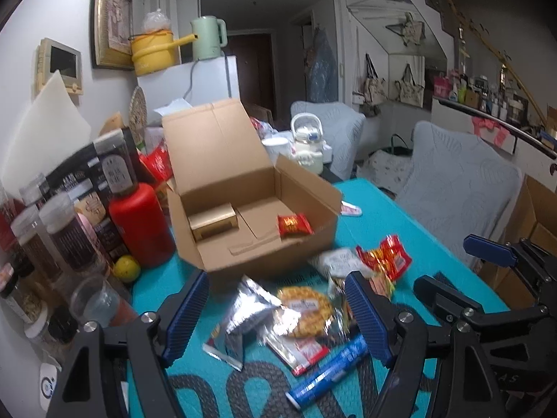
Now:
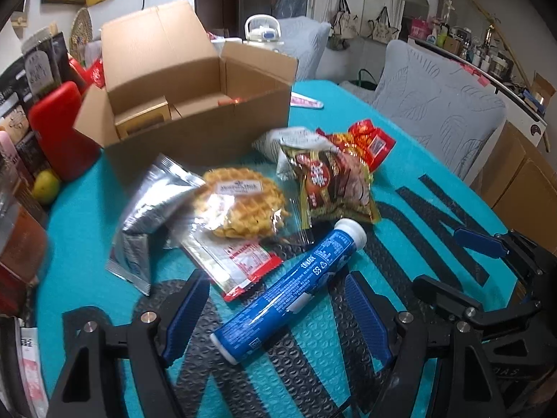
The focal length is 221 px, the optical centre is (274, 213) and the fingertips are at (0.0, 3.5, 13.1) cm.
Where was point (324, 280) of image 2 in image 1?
[354, 363]
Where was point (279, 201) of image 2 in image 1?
[329, 312]
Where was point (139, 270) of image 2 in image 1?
[235, 356]
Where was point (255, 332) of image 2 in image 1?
[312, 391]
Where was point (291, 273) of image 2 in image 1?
[334, 359]
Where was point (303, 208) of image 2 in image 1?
[344, 318]
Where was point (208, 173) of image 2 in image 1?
[281, 293]
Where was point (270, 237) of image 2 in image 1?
[322, 335]
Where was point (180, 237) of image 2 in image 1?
[265, 337]
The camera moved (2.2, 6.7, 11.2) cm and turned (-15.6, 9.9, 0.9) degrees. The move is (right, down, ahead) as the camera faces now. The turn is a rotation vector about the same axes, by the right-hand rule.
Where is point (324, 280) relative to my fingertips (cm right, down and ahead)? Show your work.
Same point in image 1: (354, 363)
Lens distortion: too large to triangulate
Depth by eye ≈ 15.7 cm
Right of the camera ≈ 3.7 cm
Down from the camera ≈ 5.0 cm
From the fingertips = (right, down, depth) - fingertips = (3.7, 5.0, 15.7) - (0.0, 3.5, 13.1) = (3.7, 1.5, 2.6) cm
Between the fingers? no
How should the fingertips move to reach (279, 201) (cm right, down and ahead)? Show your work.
Same point in image 1: (329, 312)
Lens distortion: too large to triangulate
Depth by eye ≈ 20.4 cm
Right of the camera = (x - centre x) · depth / focal length = (279 - 274) · 20.4 / 221 = 0.5 cm
Down from the camera = (y - centre y) · depth / focal length = (201 - 213) · 20.4 / 221 = -1.1 cm
From the fingertips = (right, down, depth) - fingertips = (0.5, -1.1, 20.4) - (0.0, 3.5, 13.1) = (0.5, -4.6, 7.3) cm
Between the fingers? no
